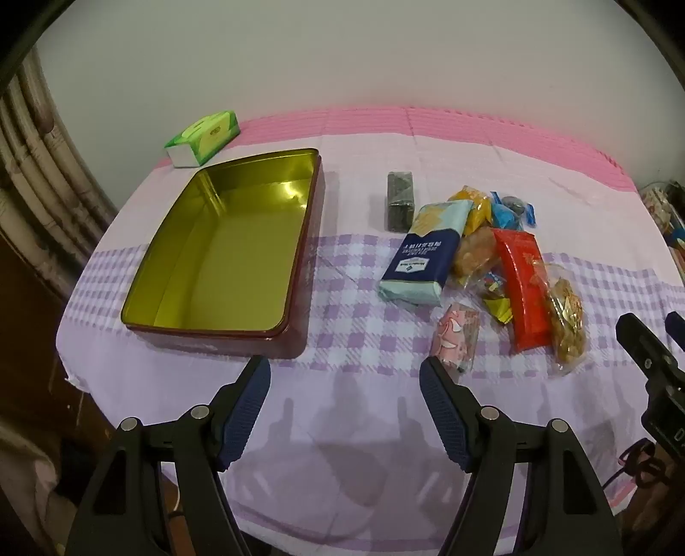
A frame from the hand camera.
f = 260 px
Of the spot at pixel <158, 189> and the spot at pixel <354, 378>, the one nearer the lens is the spot at pixel <354, 378>.
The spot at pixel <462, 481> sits 0.144m from the camera.
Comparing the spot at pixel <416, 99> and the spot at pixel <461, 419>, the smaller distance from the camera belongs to the spot at pixel <461, 419>.
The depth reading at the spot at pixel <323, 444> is 0.172m.
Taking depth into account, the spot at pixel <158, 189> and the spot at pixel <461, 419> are 0.592m apart.
